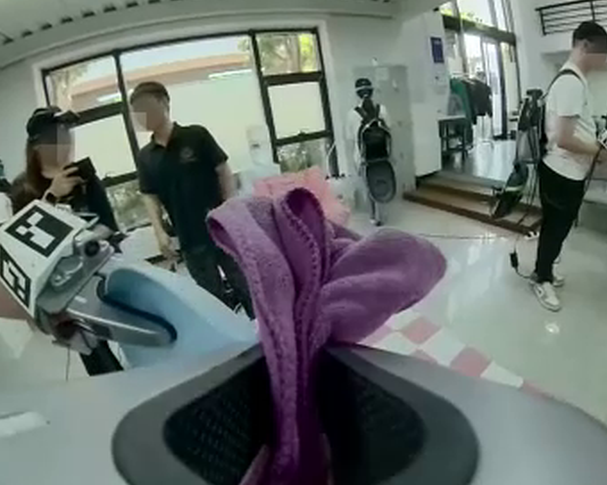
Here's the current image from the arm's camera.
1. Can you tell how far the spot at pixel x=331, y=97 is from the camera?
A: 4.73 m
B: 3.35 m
B
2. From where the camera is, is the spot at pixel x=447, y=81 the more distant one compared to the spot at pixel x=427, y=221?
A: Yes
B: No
A
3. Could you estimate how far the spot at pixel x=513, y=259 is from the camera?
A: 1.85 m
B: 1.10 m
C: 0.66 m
A
